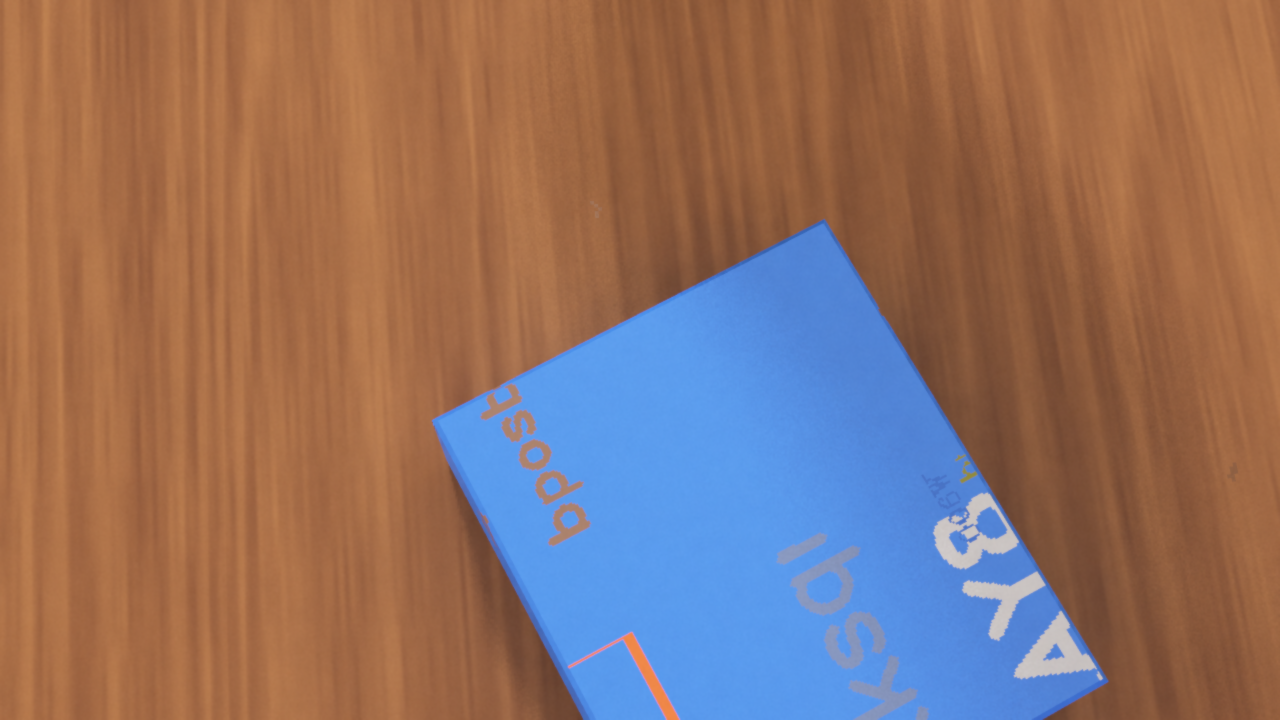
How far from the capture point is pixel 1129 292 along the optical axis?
337 millimetres

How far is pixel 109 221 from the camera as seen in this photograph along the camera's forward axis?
339mm

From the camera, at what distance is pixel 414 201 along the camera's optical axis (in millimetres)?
341

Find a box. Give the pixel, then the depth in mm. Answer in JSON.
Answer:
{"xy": [761, 516], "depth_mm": 295}

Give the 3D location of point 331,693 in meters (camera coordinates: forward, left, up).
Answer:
(0.314, 0.052, -0.056)

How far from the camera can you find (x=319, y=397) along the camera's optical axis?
330mm

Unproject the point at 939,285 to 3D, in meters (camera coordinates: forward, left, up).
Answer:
(0.337, -0.054, 0.014)

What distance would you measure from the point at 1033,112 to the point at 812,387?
0.082m

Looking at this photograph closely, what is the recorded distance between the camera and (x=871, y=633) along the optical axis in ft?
0.951

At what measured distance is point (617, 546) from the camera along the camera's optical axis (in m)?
0.294

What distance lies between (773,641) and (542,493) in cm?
4.3

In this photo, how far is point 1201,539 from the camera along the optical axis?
1.060 feet

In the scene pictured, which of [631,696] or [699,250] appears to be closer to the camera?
[631,696]

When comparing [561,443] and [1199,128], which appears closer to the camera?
[561,443]

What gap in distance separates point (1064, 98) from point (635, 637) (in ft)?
0.446

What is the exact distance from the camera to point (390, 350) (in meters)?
0.332
